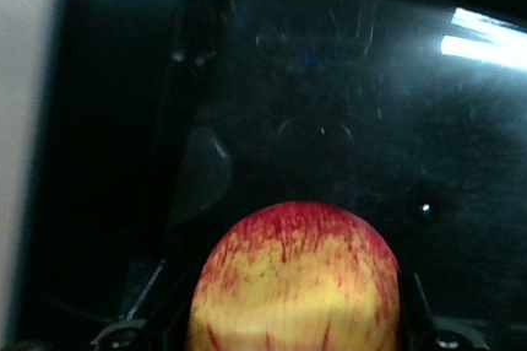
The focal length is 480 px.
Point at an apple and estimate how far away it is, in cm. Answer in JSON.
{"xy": [293, 336], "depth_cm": 11.6}
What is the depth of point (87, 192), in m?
0.19
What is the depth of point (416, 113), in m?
0.25
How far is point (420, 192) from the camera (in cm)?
25.7
